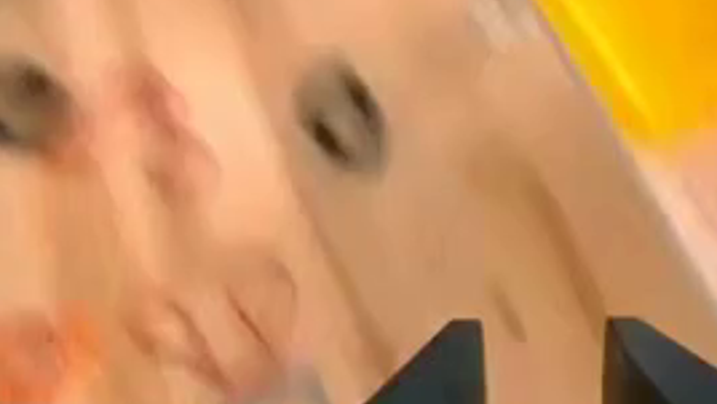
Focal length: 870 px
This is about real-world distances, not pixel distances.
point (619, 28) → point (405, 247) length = 177 millimetres.
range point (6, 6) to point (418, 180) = 287 millimetres.
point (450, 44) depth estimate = 501 millimetres.
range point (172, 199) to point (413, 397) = 429 millimetres.
